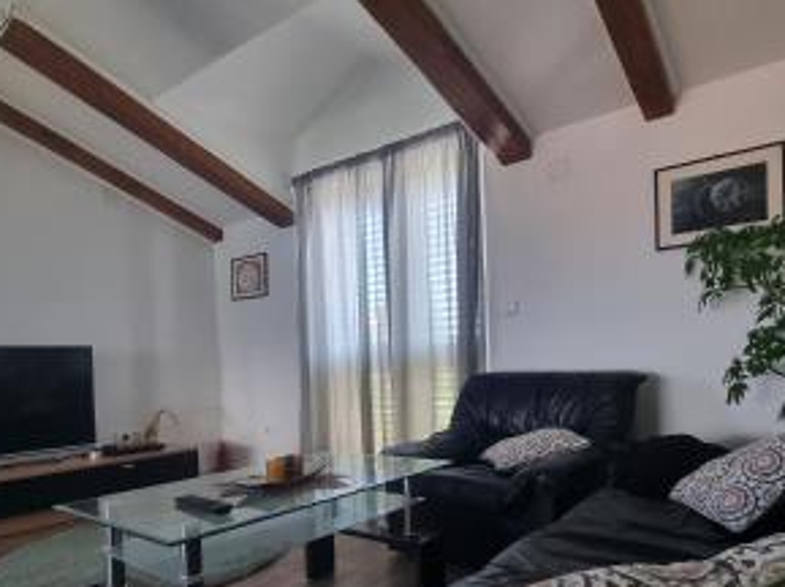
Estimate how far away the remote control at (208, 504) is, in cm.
217.4
